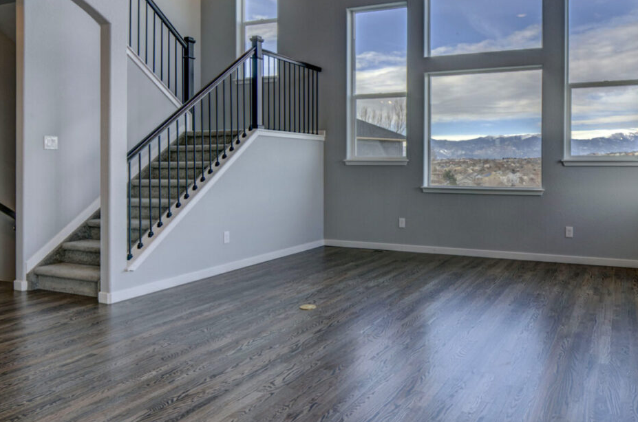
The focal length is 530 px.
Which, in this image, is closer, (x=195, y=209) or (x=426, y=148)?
(x=195, y=209)

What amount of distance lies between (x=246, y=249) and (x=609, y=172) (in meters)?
3.89

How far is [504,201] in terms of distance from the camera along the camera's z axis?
18.9 ft

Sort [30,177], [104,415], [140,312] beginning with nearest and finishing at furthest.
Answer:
[104,415] < [140,312] < [30,177]

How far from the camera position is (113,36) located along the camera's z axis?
4401 millimetres

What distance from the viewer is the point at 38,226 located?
5.25 m

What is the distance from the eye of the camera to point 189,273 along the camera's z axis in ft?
17.0

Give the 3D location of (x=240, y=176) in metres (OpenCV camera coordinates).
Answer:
(-0.77, -0.36, 5.63)

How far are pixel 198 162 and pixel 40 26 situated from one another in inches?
77.7

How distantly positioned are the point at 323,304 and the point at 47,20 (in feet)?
11.7

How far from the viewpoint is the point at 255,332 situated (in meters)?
3.63

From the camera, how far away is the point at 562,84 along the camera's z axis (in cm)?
533

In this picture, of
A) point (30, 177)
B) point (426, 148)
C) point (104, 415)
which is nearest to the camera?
point (104, 415)

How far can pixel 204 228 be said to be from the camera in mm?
5290

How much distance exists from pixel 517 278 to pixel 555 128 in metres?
1.76

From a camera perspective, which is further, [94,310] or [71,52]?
[71,52]

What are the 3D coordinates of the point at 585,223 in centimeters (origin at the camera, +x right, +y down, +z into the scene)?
(284, 15, 532)

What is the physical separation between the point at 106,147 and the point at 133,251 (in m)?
0.91

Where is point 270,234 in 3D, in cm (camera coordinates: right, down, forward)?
(-51, 24, 612)

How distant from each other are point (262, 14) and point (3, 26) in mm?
3087

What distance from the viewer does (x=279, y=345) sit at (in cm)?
336

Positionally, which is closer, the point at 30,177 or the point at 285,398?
the point at 285,398

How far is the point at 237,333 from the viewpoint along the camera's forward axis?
3623 mm
